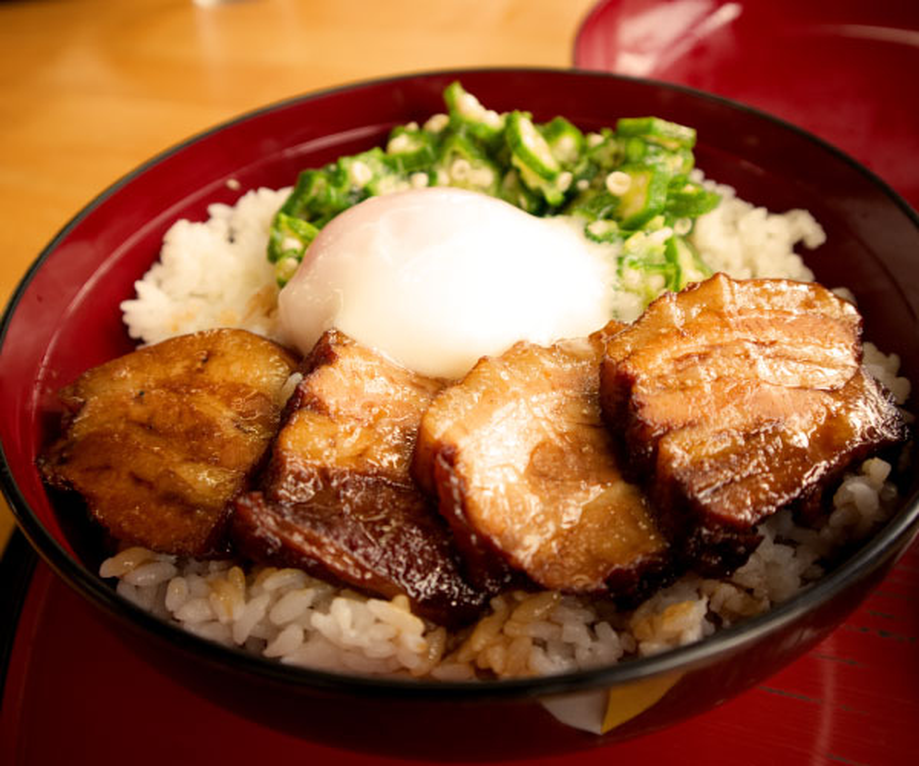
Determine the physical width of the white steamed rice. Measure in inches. 4.5 in
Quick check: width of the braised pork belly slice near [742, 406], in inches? 1.6 in
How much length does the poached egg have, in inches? 2.3 in
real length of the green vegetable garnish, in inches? 3.3 in
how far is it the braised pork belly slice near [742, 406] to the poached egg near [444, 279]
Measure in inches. 2.4 in
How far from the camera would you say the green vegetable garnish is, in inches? 9.6 in
